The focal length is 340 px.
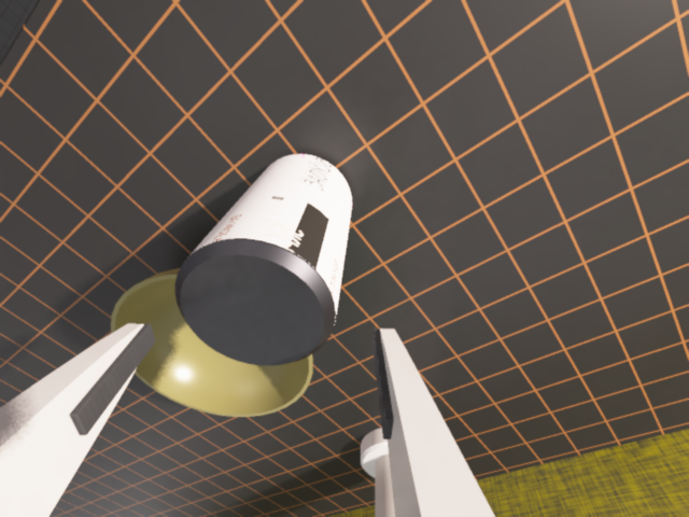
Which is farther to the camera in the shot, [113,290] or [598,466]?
[598,466]

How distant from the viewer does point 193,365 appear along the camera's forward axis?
30.8 cm

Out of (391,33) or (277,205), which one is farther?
(391,33)

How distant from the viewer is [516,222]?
0.234 metres

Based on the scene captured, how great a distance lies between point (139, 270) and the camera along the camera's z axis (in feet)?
0.928

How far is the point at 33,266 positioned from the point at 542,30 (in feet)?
1.340

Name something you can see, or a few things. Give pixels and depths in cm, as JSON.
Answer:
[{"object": "bowl", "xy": [199, 365], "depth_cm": 31.0}, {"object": "can", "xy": [271, 266], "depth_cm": 12.0}]

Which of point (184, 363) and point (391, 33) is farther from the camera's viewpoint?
point (184, 363)

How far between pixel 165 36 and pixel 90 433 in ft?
0.661

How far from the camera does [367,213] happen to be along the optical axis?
23.9cm

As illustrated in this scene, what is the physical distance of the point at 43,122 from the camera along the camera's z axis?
22.2cm

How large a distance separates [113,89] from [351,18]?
0.151 m

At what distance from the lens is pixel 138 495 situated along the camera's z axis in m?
0.522

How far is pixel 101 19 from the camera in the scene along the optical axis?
0.619ft

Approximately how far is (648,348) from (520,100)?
0.247 meters

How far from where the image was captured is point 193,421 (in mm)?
399

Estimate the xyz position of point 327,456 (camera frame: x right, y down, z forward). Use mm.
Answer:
(-21, 246, 417)

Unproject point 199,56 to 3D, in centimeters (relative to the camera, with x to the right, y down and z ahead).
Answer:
(-8.4, -11.7, 19.5)
